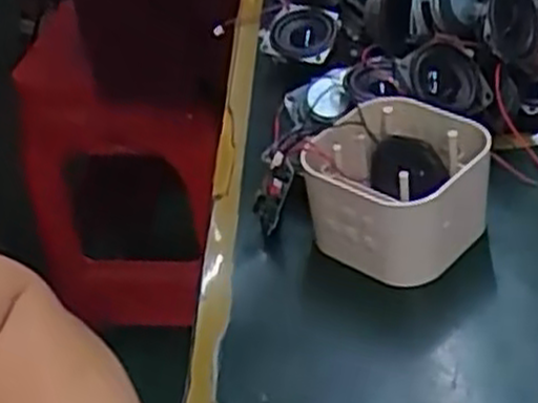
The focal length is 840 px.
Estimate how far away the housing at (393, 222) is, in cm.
47.7
